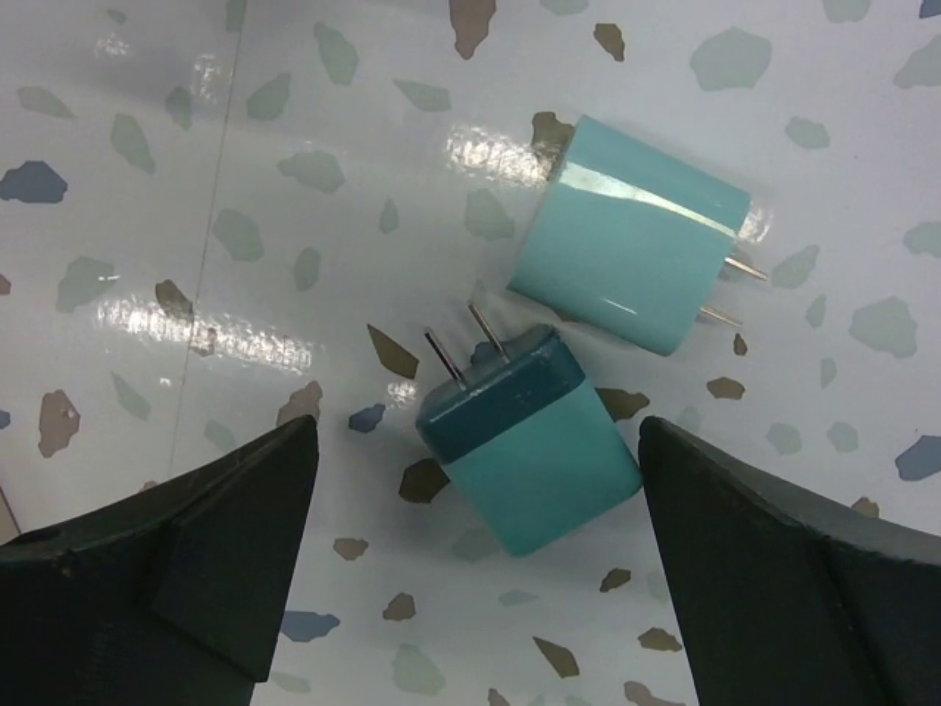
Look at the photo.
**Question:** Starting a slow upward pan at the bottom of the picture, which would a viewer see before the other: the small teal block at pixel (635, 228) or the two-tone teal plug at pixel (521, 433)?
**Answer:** The two-tone teal plug.

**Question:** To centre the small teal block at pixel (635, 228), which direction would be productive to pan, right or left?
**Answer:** Right.

